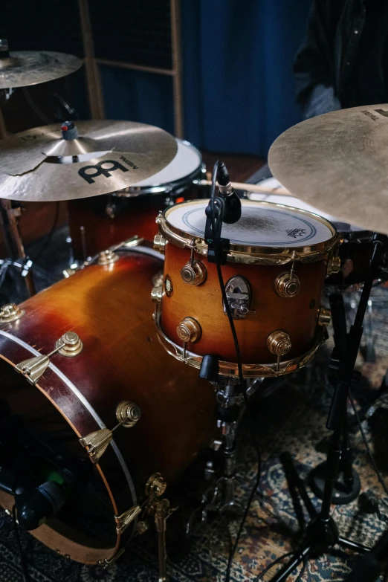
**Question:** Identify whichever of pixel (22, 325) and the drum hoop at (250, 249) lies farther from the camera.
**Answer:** pixel (22, 325)

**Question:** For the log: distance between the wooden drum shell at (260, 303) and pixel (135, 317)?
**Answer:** approximately 32.3 centimetres

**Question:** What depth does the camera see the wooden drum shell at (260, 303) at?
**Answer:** approximately 121.0 centimetres

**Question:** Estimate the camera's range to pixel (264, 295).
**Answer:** approximately 120.4 centimetres

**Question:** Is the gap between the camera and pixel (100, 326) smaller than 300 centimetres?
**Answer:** yes

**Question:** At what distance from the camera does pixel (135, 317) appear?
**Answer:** approximately 143.7 centimetres

